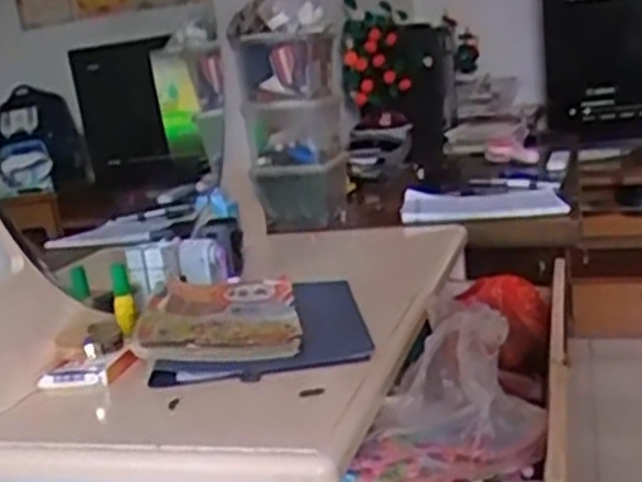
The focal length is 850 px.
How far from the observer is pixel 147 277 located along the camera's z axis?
46.30 inches

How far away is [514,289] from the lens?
1.381 metres

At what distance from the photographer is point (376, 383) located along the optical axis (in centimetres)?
87.8

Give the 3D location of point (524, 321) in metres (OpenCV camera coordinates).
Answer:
(0.323, 0.127, 1.350)

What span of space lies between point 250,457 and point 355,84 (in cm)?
167.6

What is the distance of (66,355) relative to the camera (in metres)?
0.960

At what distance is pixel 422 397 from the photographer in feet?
2.687

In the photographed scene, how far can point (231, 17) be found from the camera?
154.8 centimetres

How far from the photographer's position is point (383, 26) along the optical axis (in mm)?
2365

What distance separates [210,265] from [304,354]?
36.0cm

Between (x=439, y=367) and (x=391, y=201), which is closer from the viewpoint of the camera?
(x=439, y=367)

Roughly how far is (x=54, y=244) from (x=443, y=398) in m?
1.376

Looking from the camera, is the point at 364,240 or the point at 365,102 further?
the point at 365,102

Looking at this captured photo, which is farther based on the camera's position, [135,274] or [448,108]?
[448,108]

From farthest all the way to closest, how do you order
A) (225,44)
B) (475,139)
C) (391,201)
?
(475,139) > (391,201) > (225,44)

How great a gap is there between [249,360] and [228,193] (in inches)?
24.78

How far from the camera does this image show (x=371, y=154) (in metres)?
2.225

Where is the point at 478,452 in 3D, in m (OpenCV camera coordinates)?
(0.145, 0.196, 0.786)

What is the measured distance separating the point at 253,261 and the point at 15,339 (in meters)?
0.751

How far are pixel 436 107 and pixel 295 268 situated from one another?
1.237m

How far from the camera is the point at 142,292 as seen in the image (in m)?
1.190

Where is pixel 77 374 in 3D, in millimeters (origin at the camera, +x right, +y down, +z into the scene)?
(-267, 146, 930)

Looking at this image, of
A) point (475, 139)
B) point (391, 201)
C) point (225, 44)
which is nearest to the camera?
point (225, 44)
